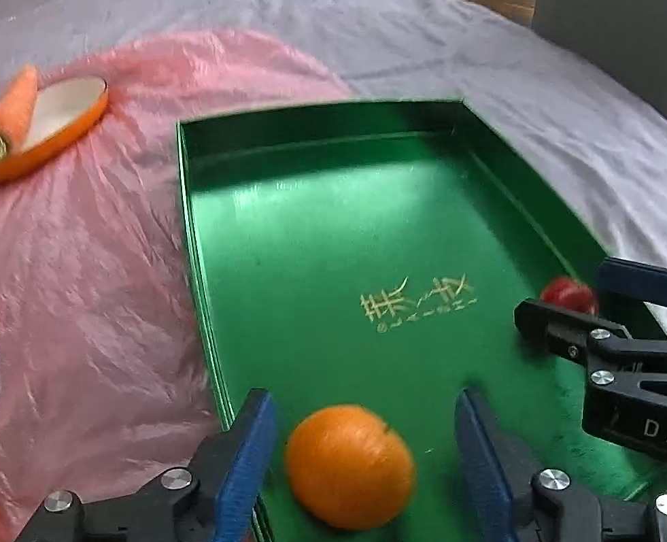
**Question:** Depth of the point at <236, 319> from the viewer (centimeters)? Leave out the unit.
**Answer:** 19.1

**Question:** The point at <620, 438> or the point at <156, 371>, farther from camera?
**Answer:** point at <156, 371>

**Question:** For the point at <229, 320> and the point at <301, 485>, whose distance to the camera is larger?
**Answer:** point at <229, 320>

